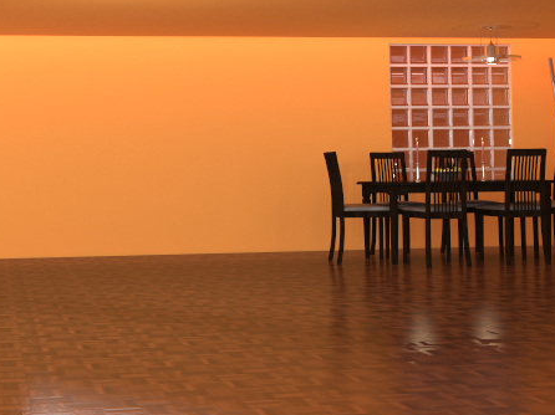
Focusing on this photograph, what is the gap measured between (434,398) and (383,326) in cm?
150

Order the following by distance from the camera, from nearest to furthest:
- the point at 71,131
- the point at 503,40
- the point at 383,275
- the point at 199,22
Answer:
the point at 383,275 → the point at 199,22 → the point at 71,131 → the point at 503,40

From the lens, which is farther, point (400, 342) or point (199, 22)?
point (199, 22)

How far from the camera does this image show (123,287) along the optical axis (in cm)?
647

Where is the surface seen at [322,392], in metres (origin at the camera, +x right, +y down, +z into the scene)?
(0.14, 0.57, 3.51)

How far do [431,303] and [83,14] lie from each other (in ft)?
9.83

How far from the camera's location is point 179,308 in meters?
5.51

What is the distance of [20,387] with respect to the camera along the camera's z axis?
355cm

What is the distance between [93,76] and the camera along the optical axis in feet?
28.5

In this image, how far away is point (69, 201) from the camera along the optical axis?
341 inches

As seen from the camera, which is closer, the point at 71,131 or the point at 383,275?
the point at 383,275

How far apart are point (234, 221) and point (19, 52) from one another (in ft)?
7.24

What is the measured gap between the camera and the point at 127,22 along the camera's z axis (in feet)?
24.8

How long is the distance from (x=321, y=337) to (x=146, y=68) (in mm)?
4668

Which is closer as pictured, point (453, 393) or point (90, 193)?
point (453, 393)

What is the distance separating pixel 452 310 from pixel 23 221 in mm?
4231

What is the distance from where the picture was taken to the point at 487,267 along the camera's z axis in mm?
7657

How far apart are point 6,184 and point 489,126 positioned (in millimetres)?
4076

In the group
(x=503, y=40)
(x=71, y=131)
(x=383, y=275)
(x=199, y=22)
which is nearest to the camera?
(x=383, y=275)

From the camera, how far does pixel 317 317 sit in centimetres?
520

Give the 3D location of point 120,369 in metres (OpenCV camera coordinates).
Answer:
(-0.55, 0.56, 3.86)

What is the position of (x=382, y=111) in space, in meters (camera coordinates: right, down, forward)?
(0.87, -0.81, 9.31)

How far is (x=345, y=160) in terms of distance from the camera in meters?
9.24
